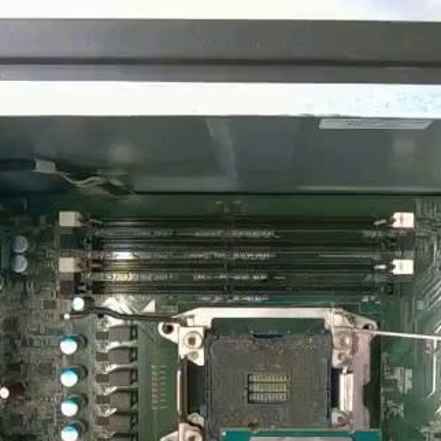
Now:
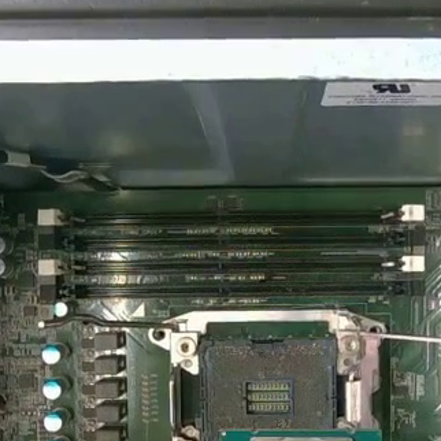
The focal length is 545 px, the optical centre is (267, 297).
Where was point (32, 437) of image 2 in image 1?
[49, 421]
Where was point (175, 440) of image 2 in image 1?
[182, 426]
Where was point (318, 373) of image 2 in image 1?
[314, 366]
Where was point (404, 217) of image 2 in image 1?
[396, 223]
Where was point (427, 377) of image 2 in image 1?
[415, 371]
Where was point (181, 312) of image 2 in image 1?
[189, 308]
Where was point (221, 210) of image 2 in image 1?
[227, 214]
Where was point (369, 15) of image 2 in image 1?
[356, 65]
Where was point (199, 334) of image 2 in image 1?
[205, 329]
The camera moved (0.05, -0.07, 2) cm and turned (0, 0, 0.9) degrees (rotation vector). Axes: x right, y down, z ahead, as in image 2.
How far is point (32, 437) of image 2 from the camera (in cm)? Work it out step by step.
Match in image 1: (49, 421)
Lens distortion: small
Without the rotation = (49, 421) rotated by (0, 0, -0.9) degrees = (51, 424)
Disparity in x = 51 - 32 = 19 px
Pixels from centre = 51 - 267 = -216 px
Depth = (focal length * move right - pixels from centre * move ahead) / disparity = (545 * 0.05 - (-216) * 2) / 19 = (27.25 - (-432)) / 19 = 459.25 / 19 = 24.2 cm
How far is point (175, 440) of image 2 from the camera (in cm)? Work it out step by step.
Match in image 1: (182, 426)
Lens distortion: small
Without the rotation = (182, 426) rotated by (0, 0, -0.9) degrees = (184, 427)
Disparity in y = 427 - 440 = -13 px
Pixels from centre = 427 - 297 = 130 px
Depth = (focal length * move down - pixels from centre * move ahead) / disparity = (545 * (-0.07) - 130 * 2) / (-13) = (-38.15 - 260) / (-13) = -298.15 / (-13) = 22.9 cm
